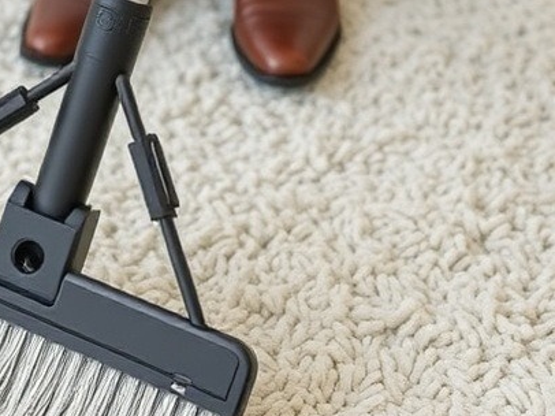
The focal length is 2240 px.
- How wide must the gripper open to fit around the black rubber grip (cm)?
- About 4 cm
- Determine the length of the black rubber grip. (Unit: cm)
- About 17 cm
